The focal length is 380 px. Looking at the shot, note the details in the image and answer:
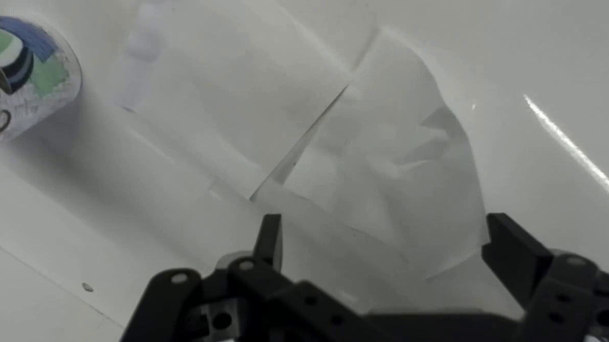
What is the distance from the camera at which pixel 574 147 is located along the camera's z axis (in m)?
0.203

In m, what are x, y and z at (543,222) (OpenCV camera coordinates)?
(0.148, 0.032, 0.230)

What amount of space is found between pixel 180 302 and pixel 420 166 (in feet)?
0.581

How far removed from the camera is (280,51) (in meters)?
0.222

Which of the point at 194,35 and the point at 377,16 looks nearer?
the point at 377,16

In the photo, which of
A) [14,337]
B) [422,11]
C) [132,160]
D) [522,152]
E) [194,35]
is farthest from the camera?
[14,337]

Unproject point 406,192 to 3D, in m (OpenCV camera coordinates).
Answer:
(0.067, 0.014, 0.246)

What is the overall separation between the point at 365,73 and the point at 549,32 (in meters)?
0.091

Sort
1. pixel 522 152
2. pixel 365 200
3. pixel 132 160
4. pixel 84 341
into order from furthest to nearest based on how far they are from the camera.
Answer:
pixel 84 341 > pixel 132 160 > pixel 365 200 > pixel 522 152

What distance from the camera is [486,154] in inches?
8.61

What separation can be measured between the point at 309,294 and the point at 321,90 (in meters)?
0.157

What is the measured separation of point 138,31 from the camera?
241mm

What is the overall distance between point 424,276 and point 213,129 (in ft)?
0.610

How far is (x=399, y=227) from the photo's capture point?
0.261m

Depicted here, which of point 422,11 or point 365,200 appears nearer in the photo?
point 422,11

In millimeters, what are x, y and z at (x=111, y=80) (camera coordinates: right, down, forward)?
(-134, -63, 267)

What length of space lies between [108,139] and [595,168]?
327 millimetres

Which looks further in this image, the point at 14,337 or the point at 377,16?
the point at 14,337

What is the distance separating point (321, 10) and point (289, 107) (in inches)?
2.38

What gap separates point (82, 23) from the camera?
9.83 inches

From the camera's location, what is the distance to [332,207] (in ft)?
0.885

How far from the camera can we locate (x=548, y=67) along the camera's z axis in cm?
18.8

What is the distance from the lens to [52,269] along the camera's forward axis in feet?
1.371
